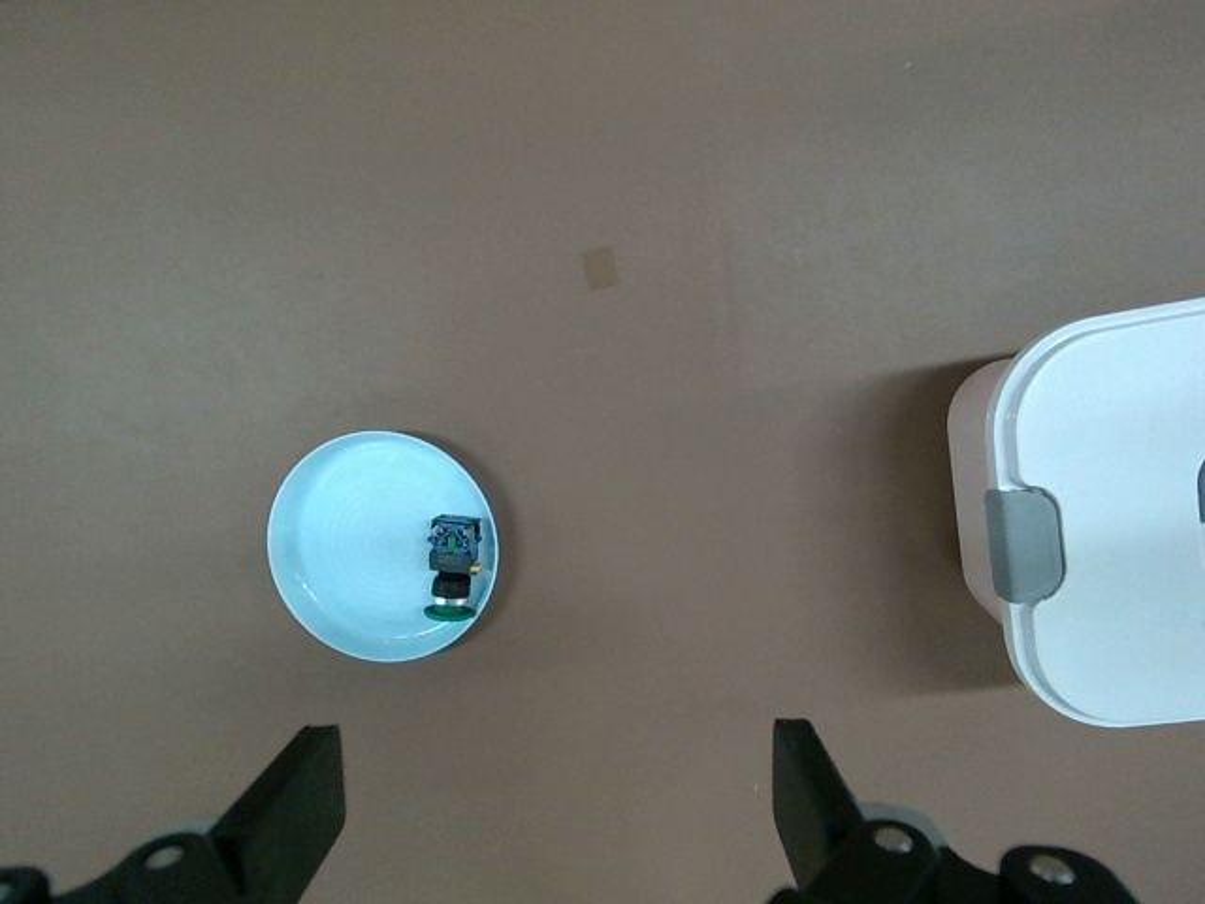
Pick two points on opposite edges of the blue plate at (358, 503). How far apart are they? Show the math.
True size ≈ 18.2 cm
Edges: (383, 432), (383, 660)
Apparent size = 660 - 432 = 228 px
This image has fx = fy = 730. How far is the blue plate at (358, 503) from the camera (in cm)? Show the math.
Distance from the camera = focal length · true size / apparent size = 730 · 18.2 / 228 = 58.3 cm
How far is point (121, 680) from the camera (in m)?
0.614
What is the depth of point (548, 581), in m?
0.581
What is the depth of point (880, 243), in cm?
53.7
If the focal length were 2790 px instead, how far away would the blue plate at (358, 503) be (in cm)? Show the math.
Distance from the camera = focal length · true size / apparent size = 2790 · 18.2 / 228 = 222.7 cm
